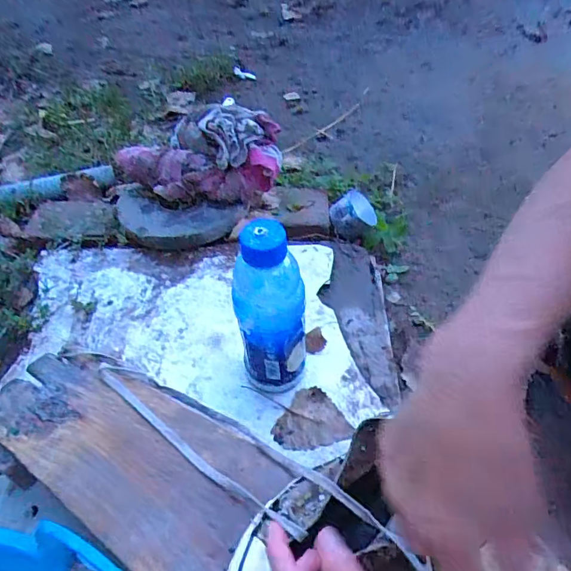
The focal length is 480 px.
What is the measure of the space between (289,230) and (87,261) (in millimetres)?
302

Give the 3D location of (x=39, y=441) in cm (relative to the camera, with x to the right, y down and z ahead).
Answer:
(-22.2, 14.0, 42.7)

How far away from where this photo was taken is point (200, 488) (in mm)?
422

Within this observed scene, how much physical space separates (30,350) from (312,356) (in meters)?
0.35

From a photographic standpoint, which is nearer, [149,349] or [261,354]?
[261,354]

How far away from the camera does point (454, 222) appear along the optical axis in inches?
31.91

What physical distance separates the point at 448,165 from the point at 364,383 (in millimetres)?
553

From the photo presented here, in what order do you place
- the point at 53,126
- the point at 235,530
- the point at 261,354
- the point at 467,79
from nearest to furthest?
the point at 235,530, the point at 261,354, the point at 53,126, the point at 467,79

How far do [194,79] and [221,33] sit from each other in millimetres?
282

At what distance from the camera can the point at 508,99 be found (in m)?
1.12

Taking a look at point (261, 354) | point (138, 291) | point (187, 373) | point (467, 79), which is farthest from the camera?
point (467, 79)

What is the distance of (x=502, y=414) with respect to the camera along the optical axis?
8.61 inches

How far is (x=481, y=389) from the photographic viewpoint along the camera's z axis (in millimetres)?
221

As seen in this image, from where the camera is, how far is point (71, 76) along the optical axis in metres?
1.23

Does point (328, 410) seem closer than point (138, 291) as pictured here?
Yes

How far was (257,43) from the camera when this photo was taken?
4.393 feet

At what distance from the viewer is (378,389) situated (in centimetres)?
54.4

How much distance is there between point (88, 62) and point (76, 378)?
113.2 cm

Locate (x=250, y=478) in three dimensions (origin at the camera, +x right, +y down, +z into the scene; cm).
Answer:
(-3.2, 17.5, 42.9)

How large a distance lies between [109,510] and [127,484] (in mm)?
24

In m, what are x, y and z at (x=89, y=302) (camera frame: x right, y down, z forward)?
(-0.264, 0.023, 0.642)

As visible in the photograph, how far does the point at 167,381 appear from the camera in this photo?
55.3 cm

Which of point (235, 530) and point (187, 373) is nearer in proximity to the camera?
point (235, 530)
